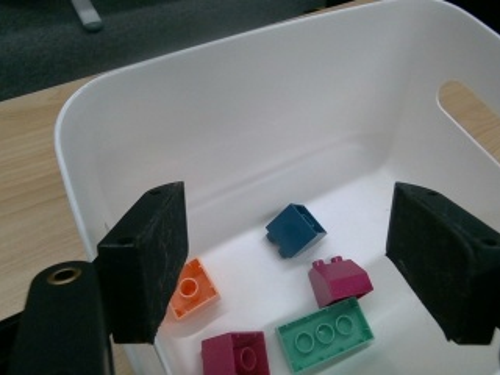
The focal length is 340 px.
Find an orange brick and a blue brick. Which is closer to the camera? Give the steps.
Orange brick: pixel (192, 288), depth: about 23.1 cm
Blue brick: pixel (296, 230), depth: about 25.7 cm
Compare the depths: 23.1 < 25.7
Closer: orange brick
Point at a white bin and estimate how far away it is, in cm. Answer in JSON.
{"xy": [299, 110], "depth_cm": 26.3}
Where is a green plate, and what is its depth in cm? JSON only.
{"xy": [325, 335], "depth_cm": 23.5}
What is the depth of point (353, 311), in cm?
24.3
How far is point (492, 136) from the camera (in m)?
0.380
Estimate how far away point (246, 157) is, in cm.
27.4
